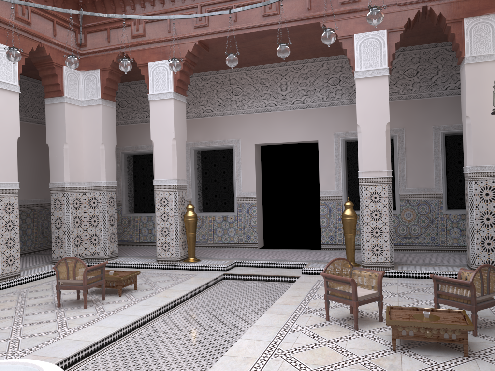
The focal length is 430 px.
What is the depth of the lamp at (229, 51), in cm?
266.1
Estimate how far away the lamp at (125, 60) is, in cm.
269.8
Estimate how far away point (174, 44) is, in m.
2.686
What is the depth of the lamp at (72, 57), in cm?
259.8
